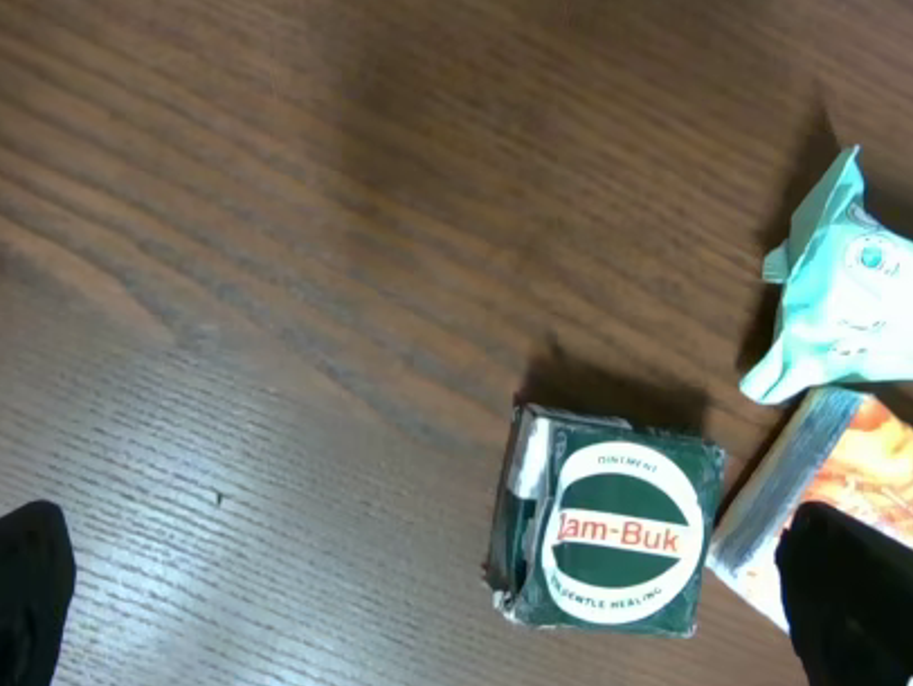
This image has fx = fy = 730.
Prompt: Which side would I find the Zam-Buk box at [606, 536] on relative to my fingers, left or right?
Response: right

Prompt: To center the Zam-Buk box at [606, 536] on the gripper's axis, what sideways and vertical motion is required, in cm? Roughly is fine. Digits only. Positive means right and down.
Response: (6, 9)

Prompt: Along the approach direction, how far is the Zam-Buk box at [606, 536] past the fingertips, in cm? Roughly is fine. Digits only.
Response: 9

